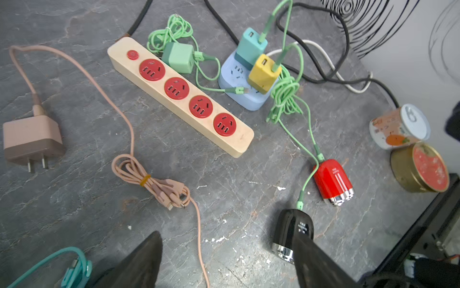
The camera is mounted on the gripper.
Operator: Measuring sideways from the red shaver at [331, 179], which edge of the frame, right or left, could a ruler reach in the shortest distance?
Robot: Right.
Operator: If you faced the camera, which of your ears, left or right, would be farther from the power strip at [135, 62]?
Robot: Left.
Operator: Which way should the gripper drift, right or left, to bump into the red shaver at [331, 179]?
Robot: Right.
